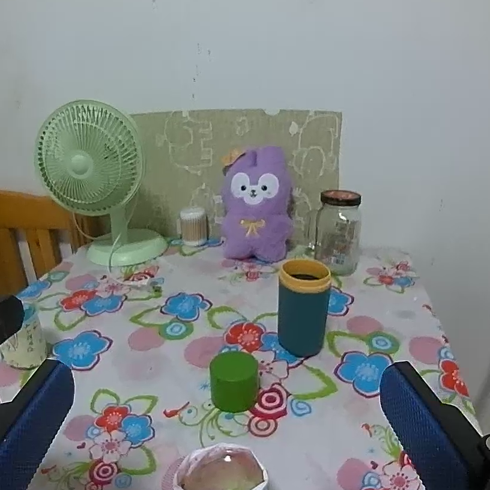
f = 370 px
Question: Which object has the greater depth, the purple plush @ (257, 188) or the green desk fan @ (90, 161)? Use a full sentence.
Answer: Seen from the camera, of the purple plush @ (257, 188) and the green desk fan @ (90, 161) the further one is the purple plush.

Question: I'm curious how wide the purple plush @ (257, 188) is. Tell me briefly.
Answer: The purple plush @ (257, 188) is approximately 12.3cm in width.

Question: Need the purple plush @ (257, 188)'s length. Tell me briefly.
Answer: Along its longest axis, the purple plush @ (257, 188) measures 22.0cm.

